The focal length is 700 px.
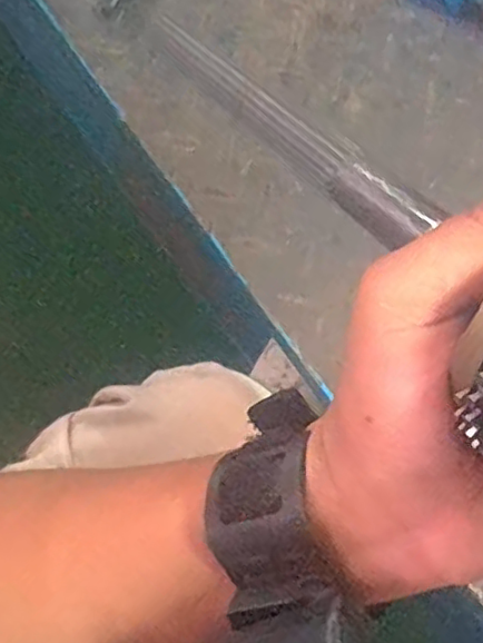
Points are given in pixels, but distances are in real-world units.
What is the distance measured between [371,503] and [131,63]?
12.83 inches

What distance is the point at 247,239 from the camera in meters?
0.389

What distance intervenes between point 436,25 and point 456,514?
0.323 meters

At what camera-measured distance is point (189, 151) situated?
0.402 metres

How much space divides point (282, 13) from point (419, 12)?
0.267 ft

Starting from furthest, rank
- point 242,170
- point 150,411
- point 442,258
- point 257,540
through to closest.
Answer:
point 242,170, point 150,411, point 257,540, point 442,258

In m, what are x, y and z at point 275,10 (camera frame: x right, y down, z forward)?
(0.021, -0.186, 0.425)

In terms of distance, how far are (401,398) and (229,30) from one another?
31.9 cm

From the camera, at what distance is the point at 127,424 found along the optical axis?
330 millimetres

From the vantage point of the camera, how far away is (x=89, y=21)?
435 millimetres

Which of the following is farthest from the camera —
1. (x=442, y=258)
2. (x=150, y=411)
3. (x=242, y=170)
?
(x=242, y=170)

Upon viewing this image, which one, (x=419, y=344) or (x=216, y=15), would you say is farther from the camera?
(x=216, y=15)

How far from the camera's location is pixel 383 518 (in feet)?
0.618

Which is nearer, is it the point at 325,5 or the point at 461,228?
the point at 461,228

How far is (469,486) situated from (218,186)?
0.846ft

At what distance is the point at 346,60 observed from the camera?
0.415 metres

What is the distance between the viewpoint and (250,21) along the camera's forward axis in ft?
1.396

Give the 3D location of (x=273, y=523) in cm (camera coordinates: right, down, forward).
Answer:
(0.9, 5.8, 19.9)

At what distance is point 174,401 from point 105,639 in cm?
11.9

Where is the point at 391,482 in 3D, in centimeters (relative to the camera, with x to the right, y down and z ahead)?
(4.0, 4.3, 18.2)

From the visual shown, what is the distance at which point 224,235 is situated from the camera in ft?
1.280

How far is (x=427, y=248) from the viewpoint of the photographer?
17.6 centimetres

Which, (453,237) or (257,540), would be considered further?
(257,540)
